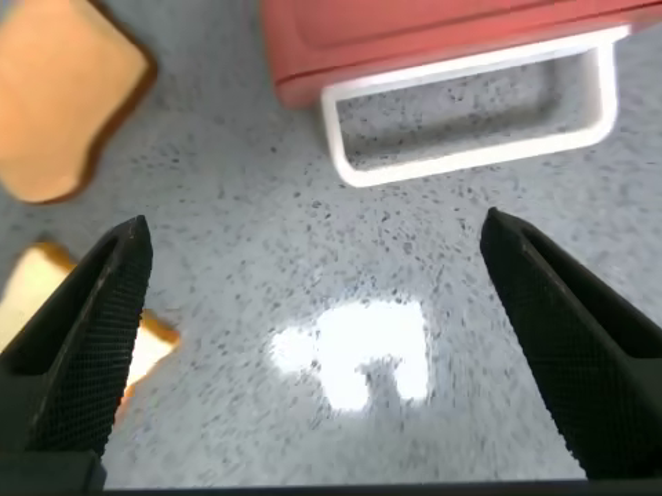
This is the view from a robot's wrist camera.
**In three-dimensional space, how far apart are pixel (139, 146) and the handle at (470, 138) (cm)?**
approximately 20.8 centimeters

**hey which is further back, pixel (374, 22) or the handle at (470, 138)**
the handle at (470, 138)

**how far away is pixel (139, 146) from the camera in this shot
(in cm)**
approximately 26.9 centimeters

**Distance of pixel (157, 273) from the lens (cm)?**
approximately 28.2 centimeters

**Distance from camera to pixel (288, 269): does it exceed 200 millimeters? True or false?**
true

